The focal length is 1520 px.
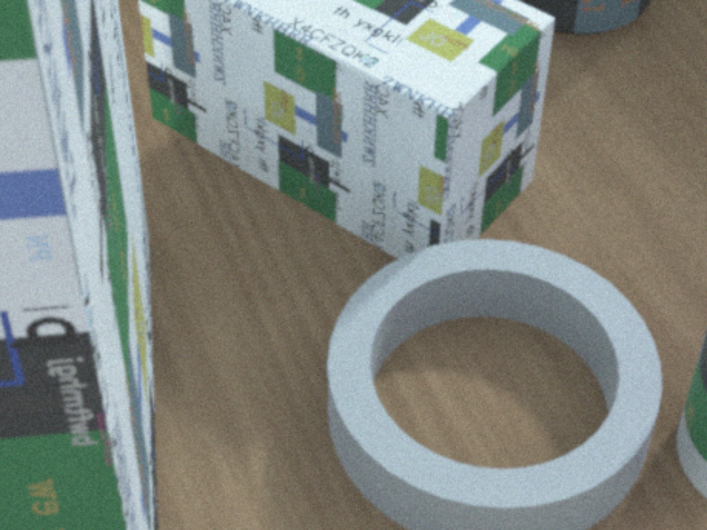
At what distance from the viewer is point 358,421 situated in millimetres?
452

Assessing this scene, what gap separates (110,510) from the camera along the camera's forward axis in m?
0.327

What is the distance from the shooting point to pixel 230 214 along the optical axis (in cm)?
53.8

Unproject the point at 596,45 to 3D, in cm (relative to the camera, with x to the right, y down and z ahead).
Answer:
(9.6, -8.7, 60.0)

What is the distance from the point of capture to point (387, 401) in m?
0.486

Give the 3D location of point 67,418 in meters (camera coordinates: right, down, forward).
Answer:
(-0.056, 0.030, 0.301)

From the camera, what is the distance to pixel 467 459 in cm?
47.2

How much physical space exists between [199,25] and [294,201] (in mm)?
73

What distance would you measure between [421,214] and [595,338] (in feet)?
0.227

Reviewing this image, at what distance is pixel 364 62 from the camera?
1.562 feet

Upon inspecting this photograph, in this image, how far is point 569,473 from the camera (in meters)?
0.440

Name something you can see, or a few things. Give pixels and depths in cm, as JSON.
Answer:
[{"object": "box", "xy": [342, 67], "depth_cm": 47.8}]

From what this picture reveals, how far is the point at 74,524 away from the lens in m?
0.330
